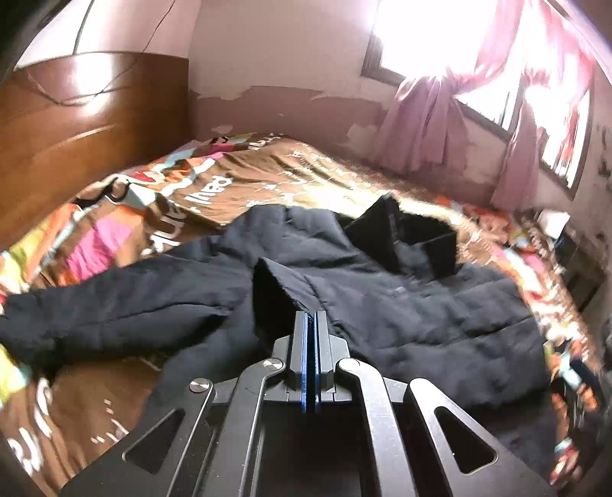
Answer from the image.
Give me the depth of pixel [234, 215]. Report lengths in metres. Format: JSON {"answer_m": 0.389}
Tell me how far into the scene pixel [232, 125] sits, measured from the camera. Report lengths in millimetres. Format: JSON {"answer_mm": 992}
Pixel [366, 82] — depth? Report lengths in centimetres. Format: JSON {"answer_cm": 81.4}
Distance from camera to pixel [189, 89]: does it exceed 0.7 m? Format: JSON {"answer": true}
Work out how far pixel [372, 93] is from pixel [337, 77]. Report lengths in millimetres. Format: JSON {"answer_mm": 172}
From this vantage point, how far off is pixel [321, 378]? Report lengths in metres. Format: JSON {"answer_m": 0.073}
